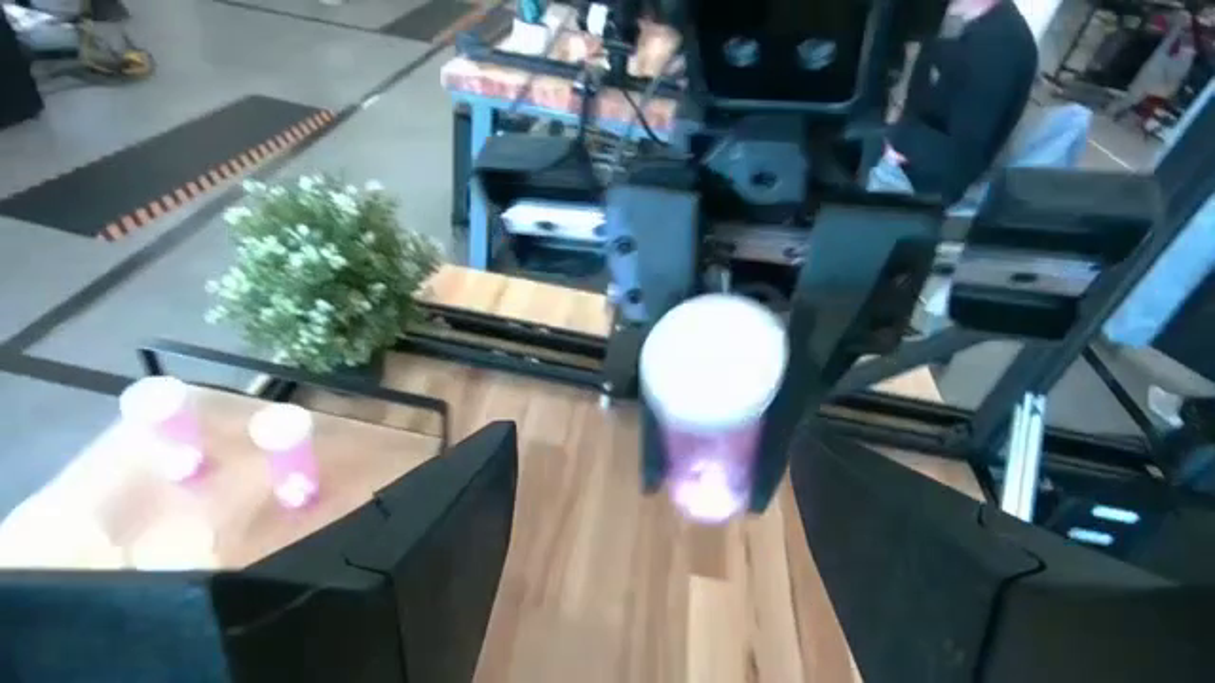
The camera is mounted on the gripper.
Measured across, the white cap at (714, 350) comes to 2.9 cm.
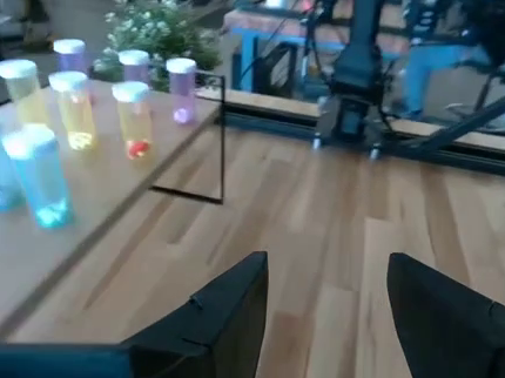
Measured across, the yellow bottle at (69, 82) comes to 2.3 cm.
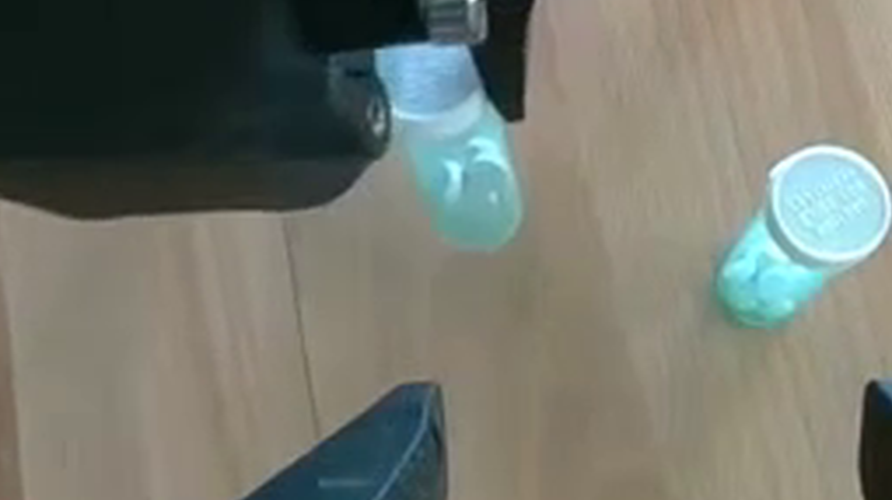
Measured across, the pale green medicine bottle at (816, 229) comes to 2.1 cm.
